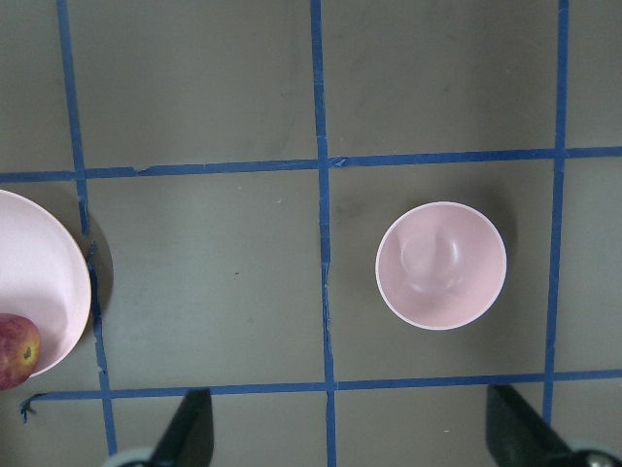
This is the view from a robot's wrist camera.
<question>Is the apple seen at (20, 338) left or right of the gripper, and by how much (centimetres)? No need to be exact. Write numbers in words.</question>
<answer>Twenty-nine centimetres left</answer>
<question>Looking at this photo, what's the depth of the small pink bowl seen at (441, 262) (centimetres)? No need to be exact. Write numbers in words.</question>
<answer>Forty-six centimetres</answer>
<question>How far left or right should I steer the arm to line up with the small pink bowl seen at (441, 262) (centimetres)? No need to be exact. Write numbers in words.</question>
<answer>Eleven centimetres right</answer>
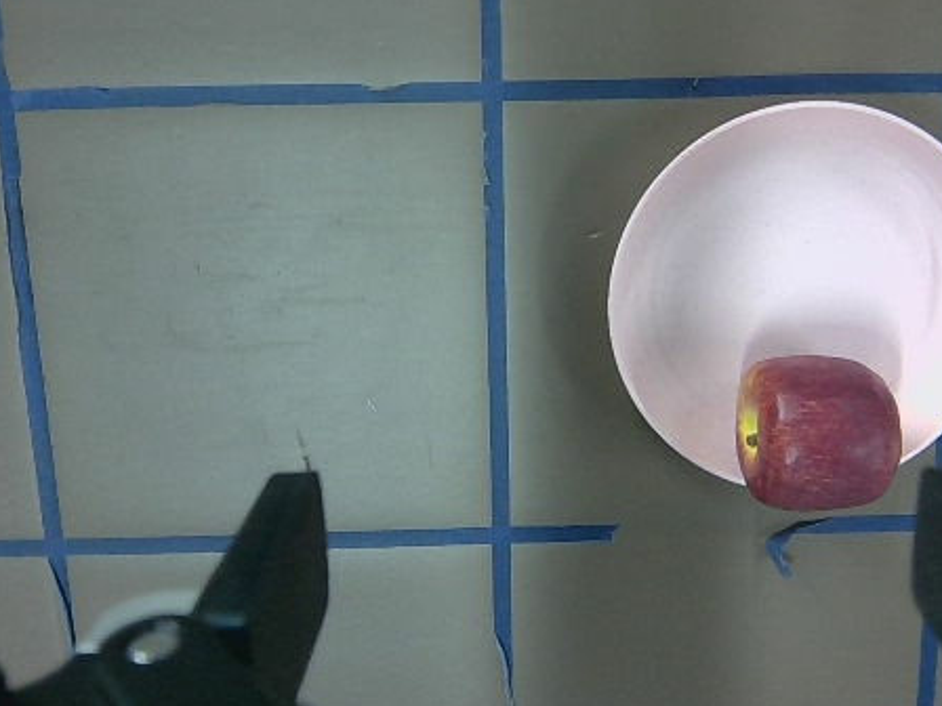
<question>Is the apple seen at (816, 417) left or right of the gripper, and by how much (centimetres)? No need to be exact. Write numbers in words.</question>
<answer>Ten centimetres right</answer>
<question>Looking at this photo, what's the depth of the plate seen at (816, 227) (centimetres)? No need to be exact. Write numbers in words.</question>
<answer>Forty-nine centimetres</answer>
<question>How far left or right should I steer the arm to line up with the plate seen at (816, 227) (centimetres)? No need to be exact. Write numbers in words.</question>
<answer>Eleven centimetres right</answer>
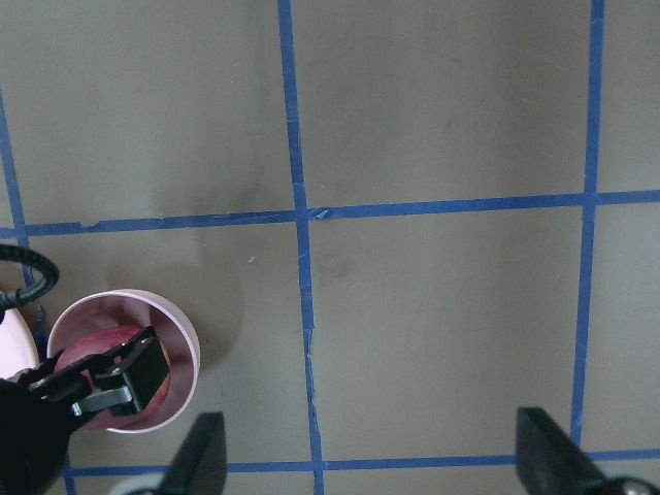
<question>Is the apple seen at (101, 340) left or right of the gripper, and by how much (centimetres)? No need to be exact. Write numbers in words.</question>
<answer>Nineteen centimetres left</answer>
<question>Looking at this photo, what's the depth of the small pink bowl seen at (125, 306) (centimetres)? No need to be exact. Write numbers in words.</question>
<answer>Forty centimetres</answer>
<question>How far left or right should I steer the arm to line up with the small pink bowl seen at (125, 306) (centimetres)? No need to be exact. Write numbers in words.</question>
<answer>Nineteen centimetres left</answer>
